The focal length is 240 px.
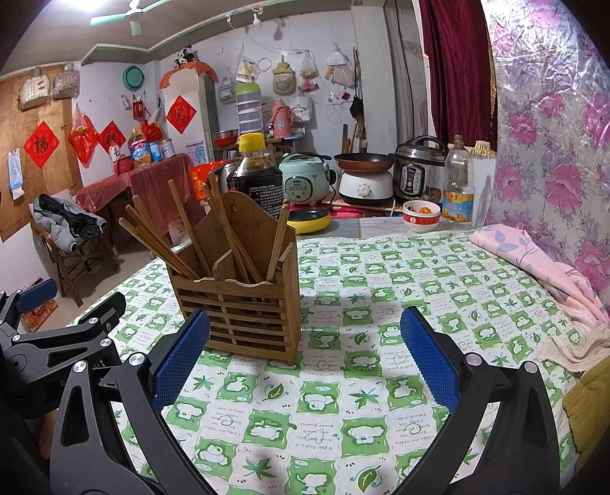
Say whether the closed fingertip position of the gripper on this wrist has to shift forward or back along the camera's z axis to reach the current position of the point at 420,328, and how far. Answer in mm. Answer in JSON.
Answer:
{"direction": "back", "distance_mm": 47}

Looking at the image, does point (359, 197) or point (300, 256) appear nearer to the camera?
point (300, 256)

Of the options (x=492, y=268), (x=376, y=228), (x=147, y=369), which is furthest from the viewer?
(x=376, y=228)

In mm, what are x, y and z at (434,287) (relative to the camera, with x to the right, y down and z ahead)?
(231, 78, 369)

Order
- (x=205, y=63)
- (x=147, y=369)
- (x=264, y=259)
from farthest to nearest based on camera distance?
(x=205, y=63) → (x=264, y=259) → (x=147, y=369)

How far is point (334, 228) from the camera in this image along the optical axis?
0.71 metres

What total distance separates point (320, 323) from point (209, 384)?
178mm

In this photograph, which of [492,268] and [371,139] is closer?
[492,268]

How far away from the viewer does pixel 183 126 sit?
2.06m

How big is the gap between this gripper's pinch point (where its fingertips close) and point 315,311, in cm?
23.9

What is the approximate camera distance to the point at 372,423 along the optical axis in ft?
0.57

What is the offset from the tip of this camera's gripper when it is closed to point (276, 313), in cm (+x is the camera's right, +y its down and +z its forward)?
(-3.2, 3.8, 11.2)

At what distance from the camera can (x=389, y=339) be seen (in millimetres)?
281

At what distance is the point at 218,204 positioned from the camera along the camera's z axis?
251mm

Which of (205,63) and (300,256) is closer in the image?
(300,256)

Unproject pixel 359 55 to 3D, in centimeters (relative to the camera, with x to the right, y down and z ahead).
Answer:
(51.7, -179.0, 164.9)

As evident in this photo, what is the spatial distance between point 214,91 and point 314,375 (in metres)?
2.85

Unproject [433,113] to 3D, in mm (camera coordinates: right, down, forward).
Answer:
(593, -601, 842)

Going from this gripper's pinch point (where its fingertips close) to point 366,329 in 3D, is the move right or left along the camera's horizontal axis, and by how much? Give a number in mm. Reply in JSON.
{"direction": "right", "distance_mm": 85}

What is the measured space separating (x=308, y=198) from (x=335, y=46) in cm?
201.7

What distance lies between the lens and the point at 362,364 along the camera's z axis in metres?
0.25

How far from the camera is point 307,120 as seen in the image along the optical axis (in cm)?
212.3

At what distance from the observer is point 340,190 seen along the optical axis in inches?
37.35

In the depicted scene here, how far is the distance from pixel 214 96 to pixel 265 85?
2.004 ft

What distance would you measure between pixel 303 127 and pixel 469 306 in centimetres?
226.3

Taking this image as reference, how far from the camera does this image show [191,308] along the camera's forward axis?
0.838 feet

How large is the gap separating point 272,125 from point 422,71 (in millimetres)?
1645
